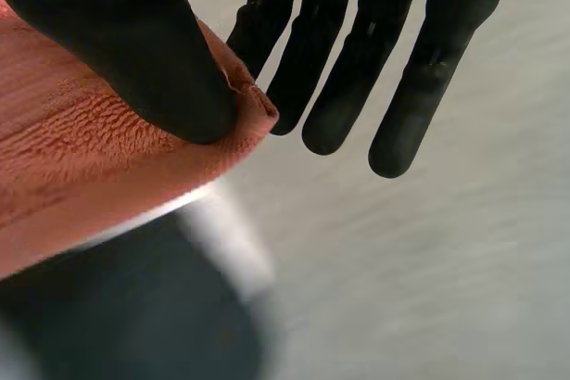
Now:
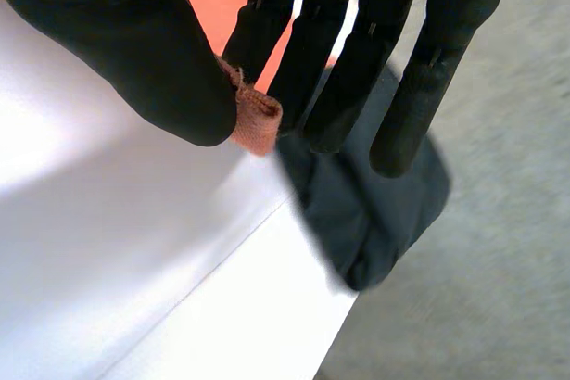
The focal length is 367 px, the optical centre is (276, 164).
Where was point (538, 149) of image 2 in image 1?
[367, 269]
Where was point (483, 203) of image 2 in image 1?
[325, 325]
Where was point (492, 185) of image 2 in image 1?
[332, 306]
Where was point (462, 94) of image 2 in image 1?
[296, 214]
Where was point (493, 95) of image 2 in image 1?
[325, 217]
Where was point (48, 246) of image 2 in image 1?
out of view
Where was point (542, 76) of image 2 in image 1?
[364, 201]
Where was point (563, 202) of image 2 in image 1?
[393, 320]
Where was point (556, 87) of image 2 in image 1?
[376, 211]
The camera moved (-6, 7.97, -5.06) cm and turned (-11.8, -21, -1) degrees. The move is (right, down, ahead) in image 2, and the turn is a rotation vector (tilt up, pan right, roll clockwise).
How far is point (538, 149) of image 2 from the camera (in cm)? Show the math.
Match in image 1: (367, 269)
Lens distortion: small
With the camera's turn undone = (367, 269) rotated by (11.8, 21, 1) degrees = (523, 204)
Shift in y = 204 - 149 = 55 px
Pixels from centre = 204 - 164 = 40 px
Depth = (focal length * move down - pixels from centre * move ahead) / shift = (367 * 7.97 - 40 * (-5.06)) / 55 = (2924.99 - (-202.4)) / 55 = 3127.39 / 55 = 56.9 cm
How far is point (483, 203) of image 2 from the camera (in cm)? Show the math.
Match in image 1: (325, 325)
Lens distortion: small
With the camera's turn undone = (325, 325) rotated by (11.8, 21, 1) degrees = (465, 256)
Shift in y = 256 - 203 = 53 px
Pixels from centre = 256 - 164 = 92 px
Depth = (focal length * move down - pixels from centre * move ahead) / shift = (367 * 7.97 - 92 * (-5.06)) / 53 = (2924.99 - (-465.52)) / 53 = 3390.51 / 53 = 64.0 cm
